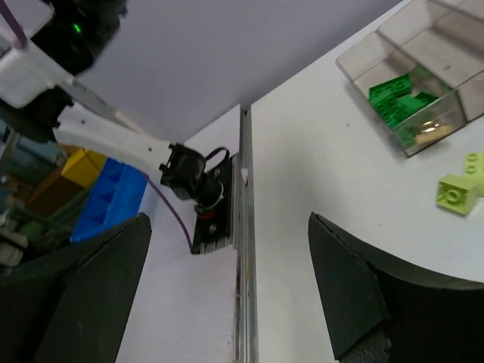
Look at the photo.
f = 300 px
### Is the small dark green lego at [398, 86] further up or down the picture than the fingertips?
Up.

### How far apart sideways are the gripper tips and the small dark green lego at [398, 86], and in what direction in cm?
25.0 cm right.

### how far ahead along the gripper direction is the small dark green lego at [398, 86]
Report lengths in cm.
Approximately 33.2 cm.

